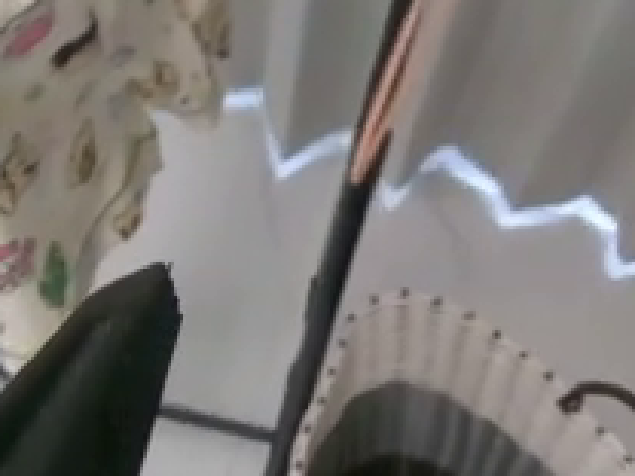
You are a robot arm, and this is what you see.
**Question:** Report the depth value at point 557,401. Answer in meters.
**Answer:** 0.96

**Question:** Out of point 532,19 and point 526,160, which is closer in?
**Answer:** point 532,19

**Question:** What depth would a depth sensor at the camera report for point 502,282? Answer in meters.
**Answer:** 1.55

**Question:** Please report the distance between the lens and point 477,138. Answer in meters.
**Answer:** 1.59

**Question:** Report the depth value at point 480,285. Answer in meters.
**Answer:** 1.55

